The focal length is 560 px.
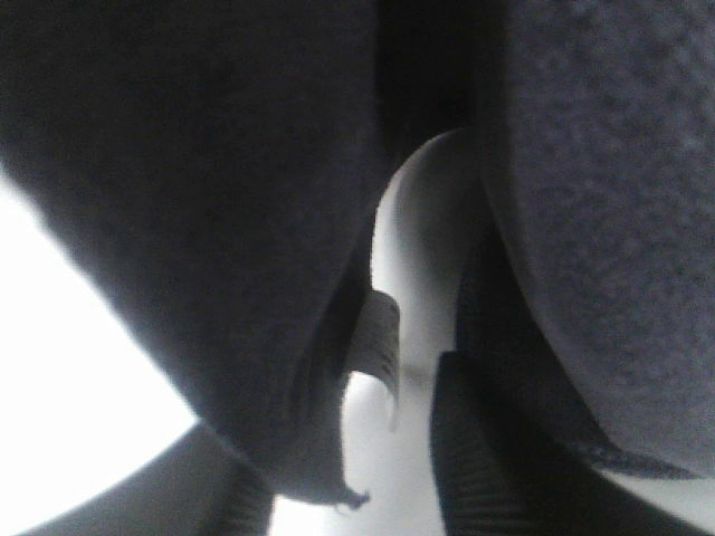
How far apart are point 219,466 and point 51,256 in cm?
11.3

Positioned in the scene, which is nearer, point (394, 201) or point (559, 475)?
point (559, 475)

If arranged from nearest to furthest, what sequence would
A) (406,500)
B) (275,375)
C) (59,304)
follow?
(275,375) < (406,500) < (59,304)

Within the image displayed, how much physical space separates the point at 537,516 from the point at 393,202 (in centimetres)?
9.7

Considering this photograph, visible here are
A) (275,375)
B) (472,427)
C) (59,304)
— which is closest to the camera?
(275,375)

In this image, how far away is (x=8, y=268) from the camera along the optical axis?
15.9 cm

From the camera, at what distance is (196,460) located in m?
0.08

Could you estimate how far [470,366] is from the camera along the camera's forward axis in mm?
109

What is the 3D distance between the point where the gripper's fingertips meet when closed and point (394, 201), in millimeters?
54

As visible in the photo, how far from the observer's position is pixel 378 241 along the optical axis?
15.1 cm

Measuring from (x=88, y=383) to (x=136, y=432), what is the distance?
0.063 ft

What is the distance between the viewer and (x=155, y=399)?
14.7 centimetres

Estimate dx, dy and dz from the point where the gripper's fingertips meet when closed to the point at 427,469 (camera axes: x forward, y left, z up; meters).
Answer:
(0.013, -0.016, -0.021)

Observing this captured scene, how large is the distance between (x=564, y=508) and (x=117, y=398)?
0.392 feet

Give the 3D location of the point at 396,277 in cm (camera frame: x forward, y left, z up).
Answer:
(14.8, -1.0, -0.8)

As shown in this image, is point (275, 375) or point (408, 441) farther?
point (408, 441)

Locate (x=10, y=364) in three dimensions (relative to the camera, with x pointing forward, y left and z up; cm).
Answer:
(15.0, 9.2, -3.1)

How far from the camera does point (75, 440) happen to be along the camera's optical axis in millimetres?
143

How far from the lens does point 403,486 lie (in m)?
0.13

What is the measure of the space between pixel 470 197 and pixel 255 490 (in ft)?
0.29

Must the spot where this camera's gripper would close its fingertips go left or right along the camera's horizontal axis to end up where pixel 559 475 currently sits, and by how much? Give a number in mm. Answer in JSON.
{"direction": "right", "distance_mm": 26}

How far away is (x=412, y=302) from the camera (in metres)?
0.14

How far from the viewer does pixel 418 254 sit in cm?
14.8

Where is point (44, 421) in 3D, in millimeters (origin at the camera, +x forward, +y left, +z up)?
(145, 81, -45)

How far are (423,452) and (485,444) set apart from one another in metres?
0.06

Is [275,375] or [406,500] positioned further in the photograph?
[406,500]

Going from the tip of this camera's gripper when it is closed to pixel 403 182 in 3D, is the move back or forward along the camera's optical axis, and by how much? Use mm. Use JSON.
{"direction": "forward", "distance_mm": 30}
